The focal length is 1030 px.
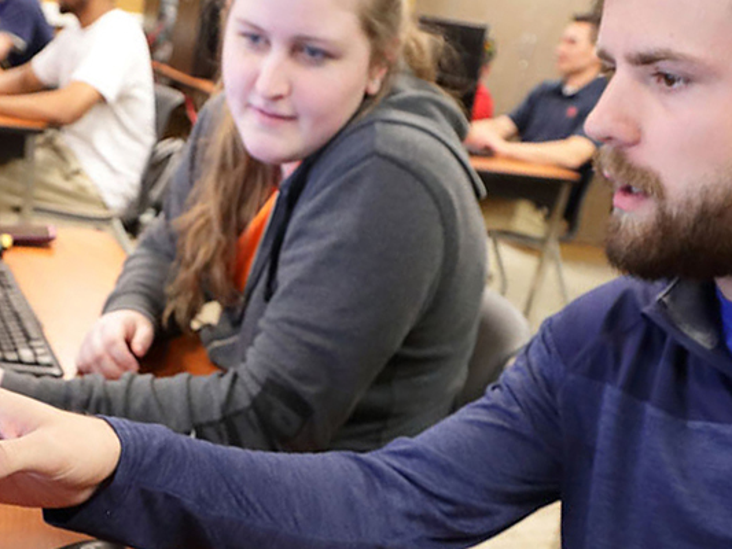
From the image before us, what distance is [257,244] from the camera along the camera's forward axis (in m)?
1.37

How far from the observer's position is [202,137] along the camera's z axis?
159 cm

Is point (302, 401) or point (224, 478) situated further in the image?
point (302, 401)

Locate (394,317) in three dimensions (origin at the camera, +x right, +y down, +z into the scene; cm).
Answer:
(3, 4, 109)

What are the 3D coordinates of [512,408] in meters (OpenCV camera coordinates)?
(0.14, 0.13, 1.06)

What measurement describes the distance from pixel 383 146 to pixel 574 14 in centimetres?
383

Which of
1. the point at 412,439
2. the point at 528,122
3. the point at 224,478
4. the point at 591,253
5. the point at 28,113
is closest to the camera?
the point at 224,478

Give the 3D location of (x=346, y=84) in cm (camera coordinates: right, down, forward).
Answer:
(-3, -22, 120)

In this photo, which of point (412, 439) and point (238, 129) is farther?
point (238, 129)

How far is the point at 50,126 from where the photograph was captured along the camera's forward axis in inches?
100

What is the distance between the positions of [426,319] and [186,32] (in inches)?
103

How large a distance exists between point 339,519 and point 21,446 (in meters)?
0.31

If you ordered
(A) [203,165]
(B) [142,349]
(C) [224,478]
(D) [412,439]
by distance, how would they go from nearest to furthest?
(C) [224,478]
(D) [412,439]
(B) [142,349]
(A) [203,165]

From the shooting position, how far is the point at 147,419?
1.05 meters

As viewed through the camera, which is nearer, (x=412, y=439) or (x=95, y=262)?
(x=412, y=439)

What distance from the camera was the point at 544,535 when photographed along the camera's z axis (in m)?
2.32

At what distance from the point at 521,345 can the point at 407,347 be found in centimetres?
17

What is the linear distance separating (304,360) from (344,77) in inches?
13.5

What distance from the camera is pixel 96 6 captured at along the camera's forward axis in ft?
9.12

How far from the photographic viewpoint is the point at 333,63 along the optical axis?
119 centimetres

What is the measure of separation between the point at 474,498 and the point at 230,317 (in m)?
0.45

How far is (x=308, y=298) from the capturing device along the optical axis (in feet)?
3.55

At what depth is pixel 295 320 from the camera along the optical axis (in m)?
1.08
